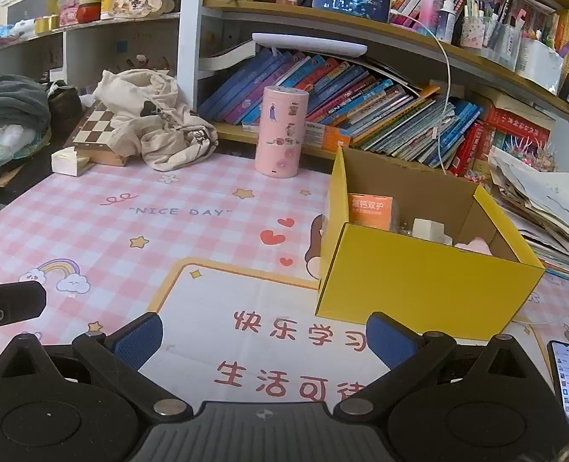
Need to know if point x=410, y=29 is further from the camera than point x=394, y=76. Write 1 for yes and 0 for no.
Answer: 0
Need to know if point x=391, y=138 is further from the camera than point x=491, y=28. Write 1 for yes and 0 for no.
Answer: 1
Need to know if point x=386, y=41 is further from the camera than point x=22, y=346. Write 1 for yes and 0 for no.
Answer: 1
